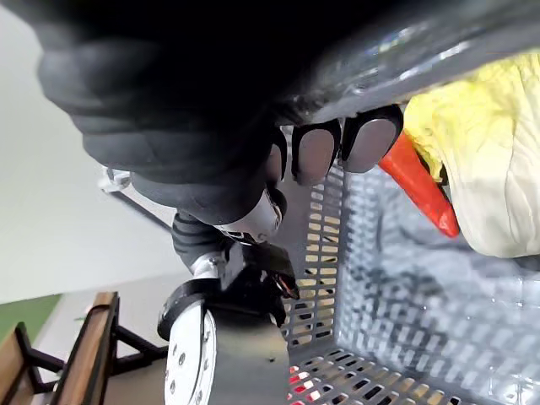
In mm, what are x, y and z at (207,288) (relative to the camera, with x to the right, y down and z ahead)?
(-41, 57, 186)

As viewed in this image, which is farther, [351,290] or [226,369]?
[351,290]

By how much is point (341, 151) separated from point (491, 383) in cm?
27.6

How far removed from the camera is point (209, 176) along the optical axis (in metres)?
0.069

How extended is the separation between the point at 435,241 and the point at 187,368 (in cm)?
26.4

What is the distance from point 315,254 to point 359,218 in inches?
2.98

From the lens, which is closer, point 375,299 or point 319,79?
point 319,79

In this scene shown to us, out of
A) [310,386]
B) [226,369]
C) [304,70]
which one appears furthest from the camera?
[310,386]

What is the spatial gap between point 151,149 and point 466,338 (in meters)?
0.321

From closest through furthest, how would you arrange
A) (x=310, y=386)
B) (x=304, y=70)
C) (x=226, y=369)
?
(x=304, y=70) → (x=226, y=369) → (x=310, y=386)

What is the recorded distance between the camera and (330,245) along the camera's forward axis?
352 millimetres

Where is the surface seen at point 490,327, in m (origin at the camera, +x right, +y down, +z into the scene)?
(0.208, 0.108, 0.231)

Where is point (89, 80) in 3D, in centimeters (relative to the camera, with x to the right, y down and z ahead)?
(-2.9, -2.2, 4.3)

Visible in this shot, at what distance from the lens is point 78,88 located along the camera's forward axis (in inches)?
1.74

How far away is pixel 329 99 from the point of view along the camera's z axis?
6.6 cm

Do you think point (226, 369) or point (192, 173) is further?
point (226, 369)

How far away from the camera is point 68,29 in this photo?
0.037m

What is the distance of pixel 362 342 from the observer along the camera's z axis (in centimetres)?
32.0

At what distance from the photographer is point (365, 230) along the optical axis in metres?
0.334

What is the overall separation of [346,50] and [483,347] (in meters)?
0.304

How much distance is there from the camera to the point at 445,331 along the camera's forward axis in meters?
0.259

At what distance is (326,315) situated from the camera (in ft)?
1.122

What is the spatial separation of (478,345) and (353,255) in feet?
0.490
